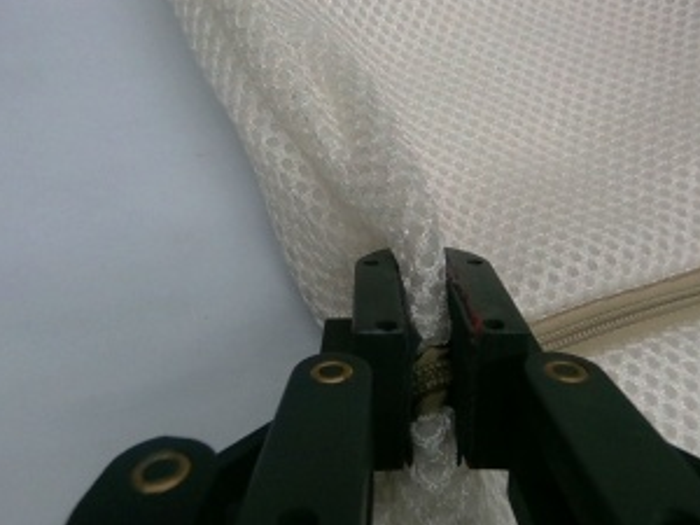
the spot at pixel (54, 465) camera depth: 11 cm
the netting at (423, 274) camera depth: 10 cm
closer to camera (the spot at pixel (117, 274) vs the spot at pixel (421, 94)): the spot at pixel (117, 274)
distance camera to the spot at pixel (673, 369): 12 cm
